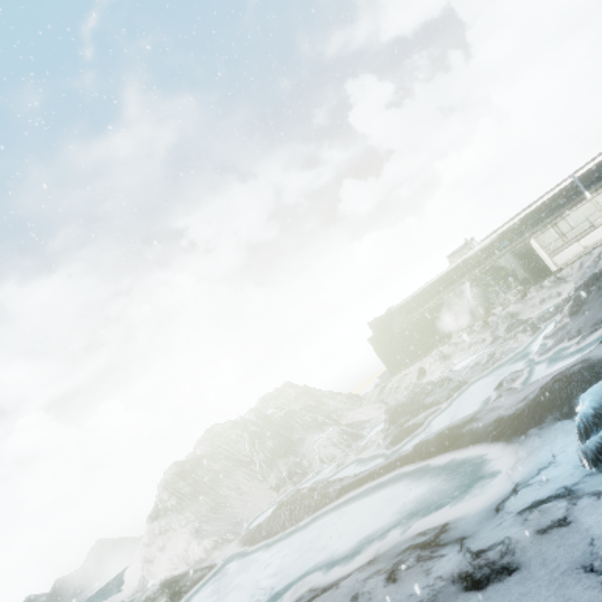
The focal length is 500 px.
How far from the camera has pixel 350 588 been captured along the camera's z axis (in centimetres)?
983

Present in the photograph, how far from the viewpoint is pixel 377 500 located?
16445 millimetres

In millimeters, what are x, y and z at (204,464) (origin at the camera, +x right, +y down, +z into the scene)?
(-6555, 11161, 32021)

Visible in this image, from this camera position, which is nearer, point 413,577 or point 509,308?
point 413,577

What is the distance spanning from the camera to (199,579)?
2008cm

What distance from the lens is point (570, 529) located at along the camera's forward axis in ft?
23.6

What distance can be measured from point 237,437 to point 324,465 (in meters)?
10.3

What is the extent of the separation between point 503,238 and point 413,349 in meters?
10.4

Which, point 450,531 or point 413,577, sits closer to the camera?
point 413,577

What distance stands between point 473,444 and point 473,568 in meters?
7.45

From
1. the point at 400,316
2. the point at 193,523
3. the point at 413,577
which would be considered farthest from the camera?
the point at 400,316

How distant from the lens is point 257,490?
1170 inches

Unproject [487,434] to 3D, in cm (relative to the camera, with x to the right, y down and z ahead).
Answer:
(531, 397, 1451)

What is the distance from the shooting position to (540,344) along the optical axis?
2257cm

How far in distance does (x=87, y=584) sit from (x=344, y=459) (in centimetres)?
3842

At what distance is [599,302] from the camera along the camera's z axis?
20080 mm

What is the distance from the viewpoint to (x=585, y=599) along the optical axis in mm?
5872

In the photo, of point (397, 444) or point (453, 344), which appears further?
point (453, 344)

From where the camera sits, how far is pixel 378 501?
16215 millimetres

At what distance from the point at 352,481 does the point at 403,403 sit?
7.23 m

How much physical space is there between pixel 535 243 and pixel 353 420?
56.2 ft

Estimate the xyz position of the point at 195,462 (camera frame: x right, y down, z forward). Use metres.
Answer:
(-7.13, 10.98, 31.77)

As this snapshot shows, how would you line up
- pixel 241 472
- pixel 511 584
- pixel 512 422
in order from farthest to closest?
pixel 241 472 → pixel 512 422 → pixel 511 584
